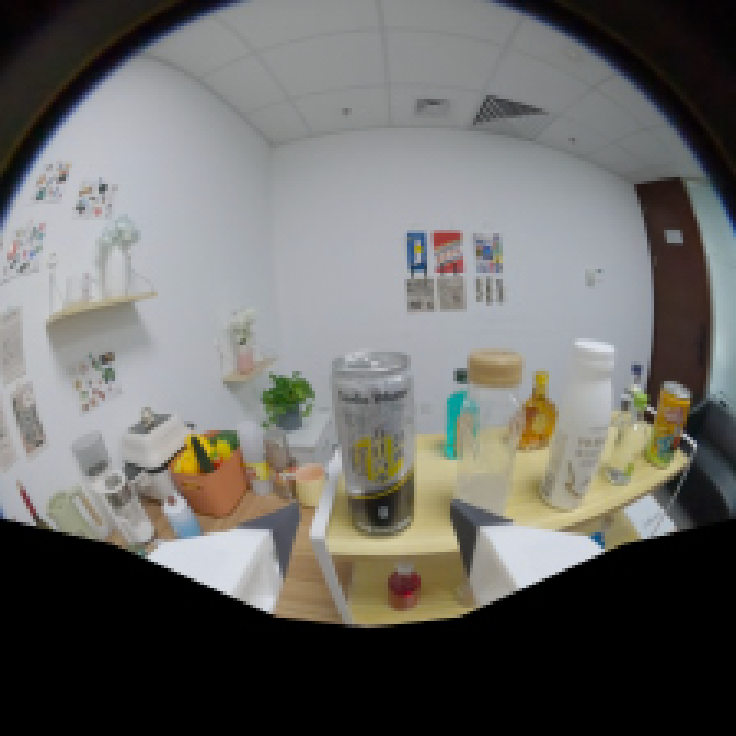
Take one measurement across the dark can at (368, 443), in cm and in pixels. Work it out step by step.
Real size ≈ 4.8 cm
Opposite edges: (340, 443), (412, 443)
Size in the image = 412 - 340 = 72 px
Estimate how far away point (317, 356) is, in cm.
207.0
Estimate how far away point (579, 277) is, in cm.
172.7
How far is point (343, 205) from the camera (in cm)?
175.5
